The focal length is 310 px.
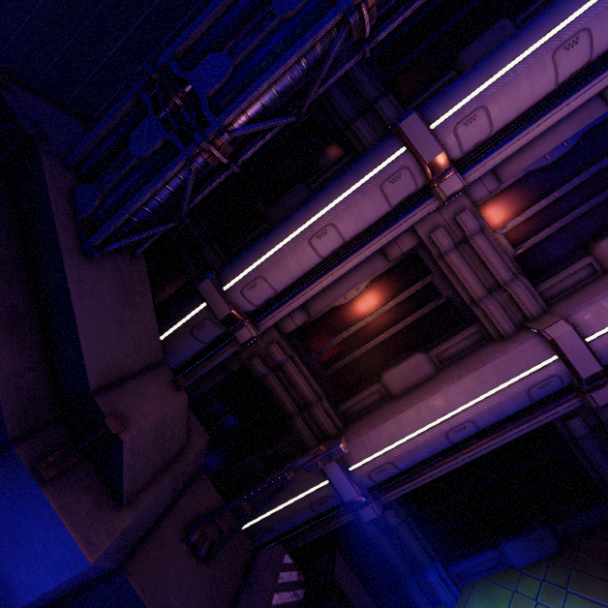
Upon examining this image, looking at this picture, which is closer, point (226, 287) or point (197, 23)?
point (197, 23)

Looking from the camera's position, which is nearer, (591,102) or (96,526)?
(96,526)

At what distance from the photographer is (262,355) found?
7.54m

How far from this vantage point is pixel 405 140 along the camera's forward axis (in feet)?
18.5

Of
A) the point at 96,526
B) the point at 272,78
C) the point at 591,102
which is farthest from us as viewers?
the point at 591,102

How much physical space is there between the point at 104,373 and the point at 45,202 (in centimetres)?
245

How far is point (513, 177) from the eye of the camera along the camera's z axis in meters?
6.44

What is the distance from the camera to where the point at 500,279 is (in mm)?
6415

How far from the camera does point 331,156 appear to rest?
7.19 m

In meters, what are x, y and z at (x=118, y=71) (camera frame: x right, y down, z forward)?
(-3.15, -3.96, 5.23)

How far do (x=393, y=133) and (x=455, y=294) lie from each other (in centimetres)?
362

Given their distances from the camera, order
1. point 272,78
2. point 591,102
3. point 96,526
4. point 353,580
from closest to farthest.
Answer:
point 272,78
point 96,526
point 591,102
point 353,580

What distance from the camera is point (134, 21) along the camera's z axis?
187 inches

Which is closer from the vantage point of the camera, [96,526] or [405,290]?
[96,526]

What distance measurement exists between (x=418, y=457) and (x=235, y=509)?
14.7ft

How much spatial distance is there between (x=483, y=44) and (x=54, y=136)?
7.79 m

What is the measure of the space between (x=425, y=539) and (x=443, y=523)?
607 millimetres

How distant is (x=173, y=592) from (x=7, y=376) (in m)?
3.84

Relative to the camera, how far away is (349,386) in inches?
304

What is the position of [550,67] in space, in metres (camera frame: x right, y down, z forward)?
(4.14, -3.97, 5.19)

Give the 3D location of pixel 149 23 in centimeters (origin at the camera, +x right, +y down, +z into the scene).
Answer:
(-246, -446, 489)

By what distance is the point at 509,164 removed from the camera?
21.0 feet

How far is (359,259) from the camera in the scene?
6.42 metres
